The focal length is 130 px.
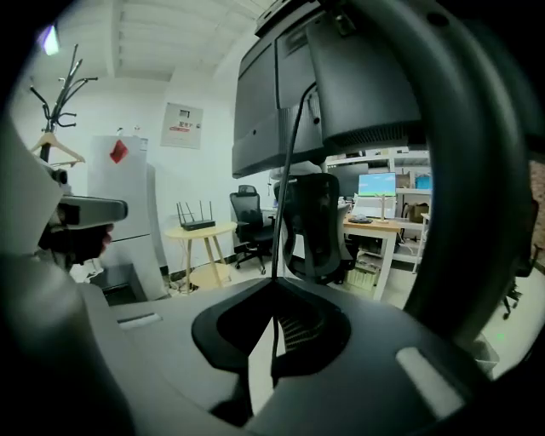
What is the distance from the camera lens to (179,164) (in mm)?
1219

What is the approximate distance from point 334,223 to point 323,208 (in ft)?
0.36

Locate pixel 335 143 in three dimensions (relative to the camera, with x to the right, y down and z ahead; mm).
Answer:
(87, -103, 159)

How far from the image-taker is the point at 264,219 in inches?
82.18

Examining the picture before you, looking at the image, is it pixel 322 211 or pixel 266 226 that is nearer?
pixel 322 211

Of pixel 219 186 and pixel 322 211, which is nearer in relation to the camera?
pixel 322 211

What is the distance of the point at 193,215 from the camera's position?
4.614 ft

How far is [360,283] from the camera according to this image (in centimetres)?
110.6

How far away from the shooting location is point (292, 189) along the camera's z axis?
837mm

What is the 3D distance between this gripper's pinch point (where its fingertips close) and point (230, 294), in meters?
0.04

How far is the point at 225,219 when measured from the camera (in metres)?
1.72

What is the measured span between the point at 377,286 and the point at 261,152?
3.365 ft

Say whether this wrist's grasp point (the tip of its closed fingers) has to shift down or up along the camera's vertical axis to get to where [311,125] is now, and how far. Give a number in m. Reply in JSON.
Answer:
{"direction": "up", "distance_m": 0.205}

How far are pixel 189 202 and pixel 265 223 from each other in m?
1.16

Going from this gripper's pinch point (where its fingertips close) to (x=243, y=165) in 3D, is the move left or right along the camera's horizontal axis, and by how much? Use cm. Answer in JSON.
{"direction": "left", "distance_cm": 7.5}

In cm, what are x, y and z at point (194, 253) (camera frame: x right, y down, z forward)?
(-103.1, 49.1, 147.4)

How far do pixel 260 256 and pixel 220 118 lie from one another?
6.787 feet

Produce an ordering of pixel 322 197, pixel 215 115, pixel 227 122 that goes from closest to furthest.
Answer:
pixel 322 197 < pixel 215 115 < pixel 227 122

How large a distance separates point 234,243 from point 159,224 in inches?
42.29

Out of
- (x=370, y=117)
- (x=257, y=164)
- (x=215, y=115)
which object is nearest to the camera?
(x=370, y=117)

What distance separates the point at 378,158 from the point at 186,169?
246.8cm

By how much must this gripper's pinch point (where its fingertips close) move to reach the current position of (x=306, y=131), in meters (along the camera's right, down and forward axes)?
(0.064, -0.198, 0.088)

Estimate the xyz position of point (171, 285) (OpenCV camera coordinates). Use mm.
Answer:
(-1197, 820, 1151)

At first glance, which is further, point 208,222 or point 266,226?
point 266,226

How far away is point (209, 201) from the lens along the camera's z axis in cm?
153.0

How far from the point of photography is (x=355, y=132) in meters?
0.12

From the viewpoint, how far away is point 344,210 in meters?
0.70
